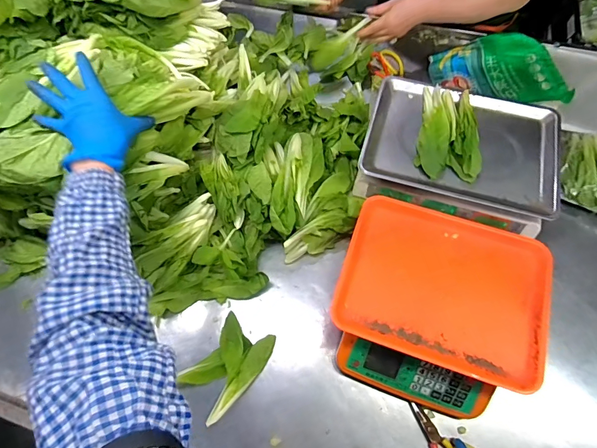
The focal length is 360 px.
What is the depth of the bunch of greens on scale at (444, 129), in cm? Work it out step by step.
Endpoints: (436, 87), (436, 179)
Physical span ≈ 17.2 cm
Apparent span = 179 - 87 = 92 px
Depth = focal length * physical span / apparent span = 360 * 17.2 / 92 = 67.3 cm
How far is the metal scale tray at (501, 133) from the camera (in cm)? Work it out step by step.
Endpoints: (369, 122), (558, 166)
Physical span ≈ 36.3 cm
Apparent span = sqrt((558 - 369)^2 + (166 - 122)^2) = 194 px
Depth = focal length * physical span / apparent span = 360 * 36.3 / 194 = 67.4 cm
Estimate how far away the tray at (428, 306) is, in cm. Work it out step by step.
Endpoints: (342, 264), (549, 323)
Physical span ≈ 33.9 cm
Apparent span = sqrt((549 - 342)^2 + (323 - 264)^2) = 215 px
Depth = focal length * physical span / apparent span = 360 * 33.9 / 215 = 56.8 cm
